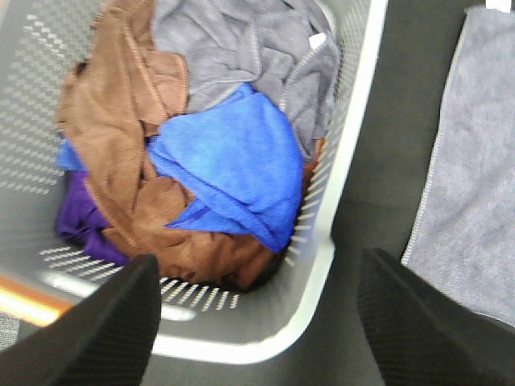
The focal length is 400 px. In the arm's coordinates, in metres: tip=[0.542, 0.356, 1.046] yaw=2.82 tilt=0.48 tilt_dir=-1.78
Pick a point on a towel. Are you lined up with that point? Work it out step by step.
Towel: pixel (460, 248)
Spot straight below the gripper: (266, 240)
Error right in the image ≈ 0.207 m
Error up in the image ≈ -0.008 m
Image right, in the arm's axes = (cos(yaw), sin(yaw)) = (cos(2.82), sin(2.82)) = (-0.949, 0.316)
Image up, in the arm's axes = (-sin(yaw), cos(yaw)) = (-0.316, -0.949)
Move = error right · image right + error up · image up = 0.207 · (-0.949, 0.316) + (-0.008) · (-0.316, -0.949) = (-0.194, 0.073) m
New position = tip + move = (0.542, 0.356) + (-0.194, 0.073) = (0.348, 0.429) m
Distance to move = √((-0.194)² + 0.073²) = 0.207 m
Lined up (within 0.02 m)? 0.207 ≥ 0.02, so no
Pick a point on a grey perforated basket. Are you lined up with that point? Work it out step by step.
Grey perforated basket: pixel (212, 325)
Spot straight below the gripper: (266, 240)
Error right in the image ≈ -0.036 m
Error up in the image ≈ -0.053 m
Image right, in the arm's axes = (cos(yaw), sin(yaw)) = (cos(2.82), sin(2.82)) = (-0.949, 0.316)
Image up, in the arm's axes = (-sin(yaw), cos(yaw)) = (-0.316, -0.949)
Move = error right · image right + error up · image up = -0.036 · (-0.949, 0.316) + (-0.053) · (-0.316, -0.949) = (0.051, 0.039) m
New position = tip + move = (0.542, 0.356) + (0.051, 0.039) = (0.593, 0.395) m
Distance to move = √(0.051² + 0.039²) = 0.064 m
Lined up (within 0.02 m)? 0.064 ≥ 0.02, so no
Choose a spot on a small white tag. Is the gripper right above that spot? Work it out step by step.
Small white tag: pixel (317, 39)
Spot straight below the gripper: (266, 240)
Error right in the image ≈ 0.050 m
Error up in the image ≈ 0.202 m
Image right, in the arm's axes = (cos(yaw), sin(yaw)) = (cos(2.82), sin(2.82)) = (-0.949, 0.316)
Image up, in the arm's axes = (-sin(yaw), cos(yaw)) = (-0.316, -0.949)
Move = error right · image right + error up · image up = 0.050 · (-0.949, 0.316) + 0.202 · (-0.316, -0.949) = (-0.111, -0.176) m
New position = tip + move = (0.542, 0.356) + (-0.111, -0.176) = (0.431, 0.180) m
Distance to move = √((-0.111)² + (-0.176)²) = 0.208 m
Lined up (within 0.02 m)? 0.208 ≥ 0.02, so no
